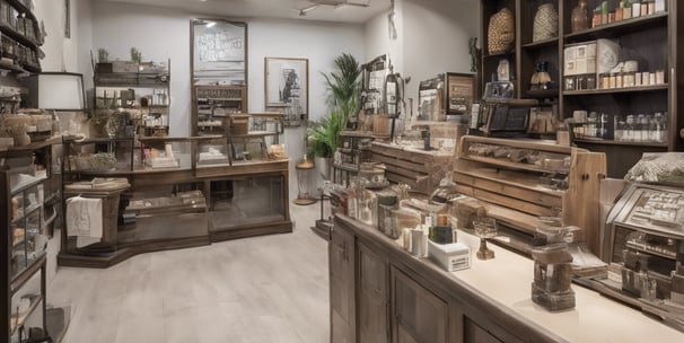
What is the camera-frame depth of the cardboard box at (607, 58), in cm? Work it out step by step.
Edge pixels: (608, 39), (608, 72)
Actual span across the line of sight ~ 26.7 cm
Apparent span = 72 - 39 = 33 px
Focal length ~ 470 px
Depth = focal length * actual span / apparent span = 470 * 26.7 / 33 = 380.3 cm
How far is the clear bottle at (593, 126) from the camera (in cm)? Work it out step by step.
Edge pixels: (592, 111), (592, 137)
Actual span across the line of sight ~ 22.0 cm
Apparent span = 137 - 111 = 26 px
Depth = focal length * actual span / apparent span = 470 * 22.0 / 26 = 397.7 cm
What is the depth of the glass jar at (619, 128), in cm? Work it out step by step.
Edge pixels: (618, 115), (617, 141)
Actual span across the line of sight ~ 20.6 cm
Apparent span = sqrt((618 - 617)**2 + (141 - 115)**2) = 26 px
Depth = focal length * actual span / apparent span = 470 * 20.6 / 26 = 372.4 cm
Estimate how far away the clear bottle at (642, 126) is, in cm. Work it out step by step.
Edge pixels: (642, 114), (642, 141)
Actual span across the line of sight ~ 20.6 cm
Apparent span = 141 - 114 = 27 px
Depth = focal length * actual span / apparent span = 470 * 20.6 / 27 = 358.6 cm
